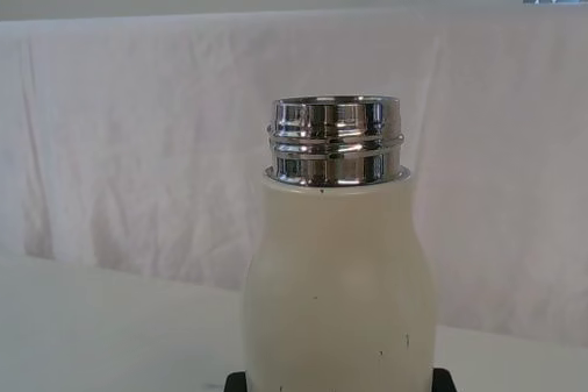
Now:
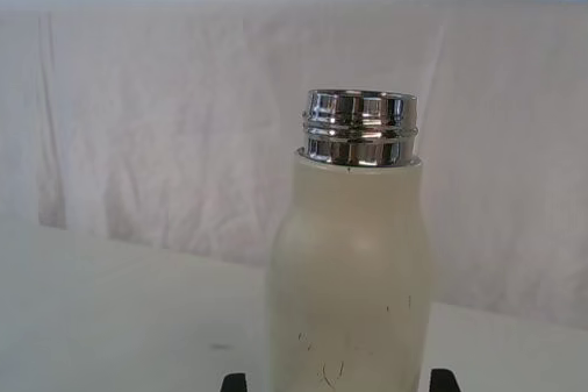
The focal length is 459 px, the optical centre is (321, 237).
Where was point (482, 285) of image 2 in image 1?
[489, 304]
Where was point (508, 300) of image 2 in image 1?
[516, 319]
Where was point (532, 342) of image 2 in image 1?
[546, 366]
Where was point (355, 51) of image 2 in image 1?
[345, 65]
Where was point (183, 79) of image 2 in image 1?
[168, 100]
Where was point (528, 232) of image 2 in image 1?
[534, 247]
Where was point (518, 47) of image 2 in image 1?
[517, 55]
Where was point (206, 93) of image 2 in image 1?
[192, 113]
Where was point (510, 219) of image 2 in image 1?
[515, 234]
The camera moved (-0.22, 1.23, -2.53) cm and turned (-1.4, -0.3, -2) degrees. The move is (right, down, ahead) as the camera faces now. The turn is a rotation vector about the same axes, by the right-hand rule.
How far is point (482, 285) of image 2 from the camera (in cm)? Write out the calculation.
In image 1: (489, 304)
Lens distortion: small
With the camera's turn undone = (489, 304) rotated by (1.4, 0.3, 2) degrees = (489, 299)
Parallax in y = 299 - 285 = 14 px
Pixels from centre = 299 - 237 = 62 px
Depth = (focal length * move down - pixels from centre * move ahead) / parallax = (459 * 1.23 - 62 * (-2.53)) / 14 = (564.57 - (-156.86)) / 14 = 721.43 / 14 = 51.5 cm
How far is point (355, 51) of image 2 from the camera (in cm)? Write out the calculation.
In image 1: (345, 65)
Lens distortion: small
With the camera's turn undone = (345, 65) rotated by (1.4, 0.3, 2) degrees = (354, 53)
Parallax in y = 53 - 51 = 2 px, too small to triangulate
Depth ≈ 49.5 cm
